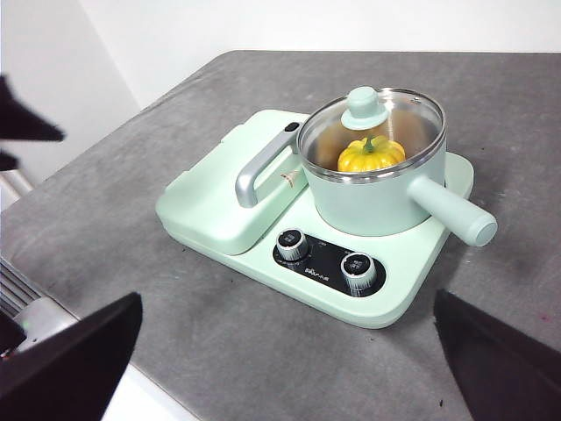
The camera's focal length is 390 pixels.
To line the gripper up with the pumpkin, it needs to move 0.09 m right.
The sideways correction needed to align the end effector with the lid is 0.10 m right.
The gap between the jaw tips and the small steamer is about 0.28 m.
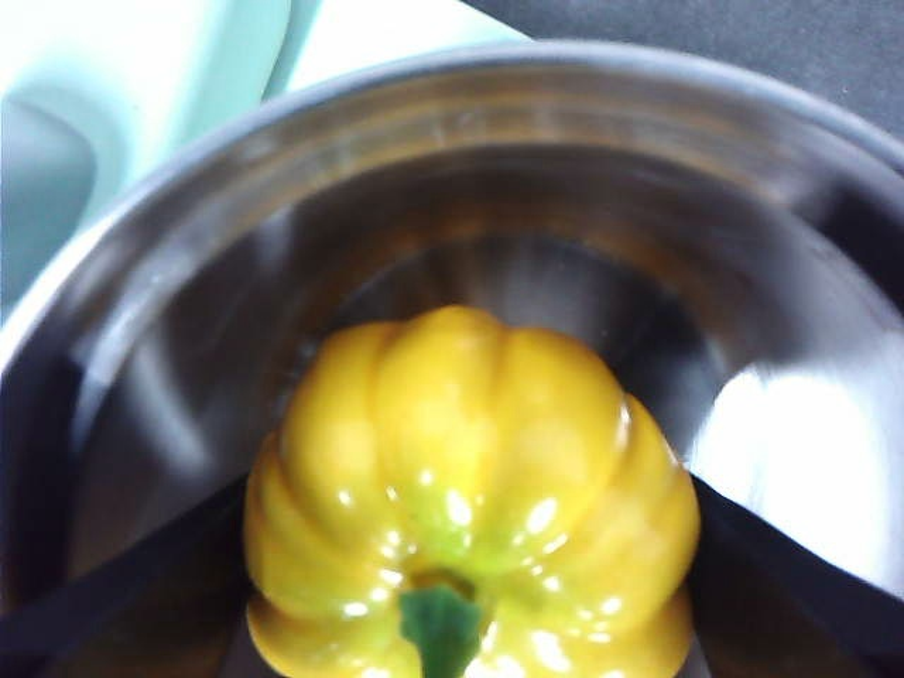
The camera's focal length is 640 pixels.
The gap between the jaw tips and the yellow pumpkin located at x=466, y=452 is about 0.05 m.
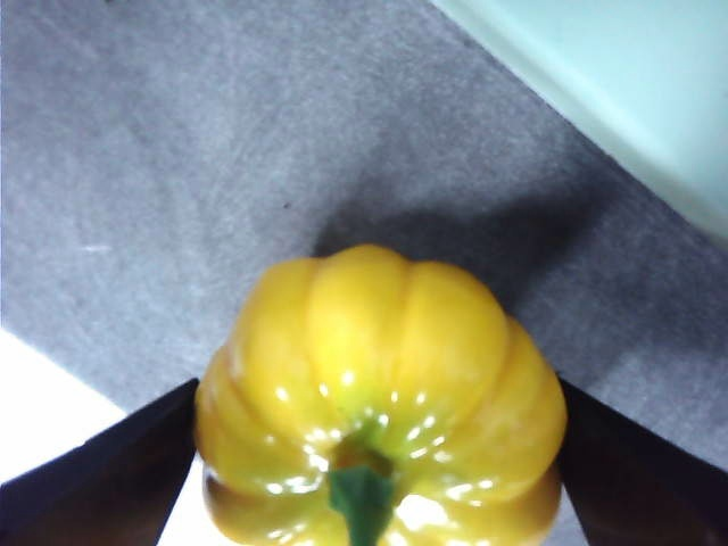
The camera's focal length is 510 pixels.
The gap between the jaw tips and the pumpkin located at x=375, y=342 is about 0.04 m.
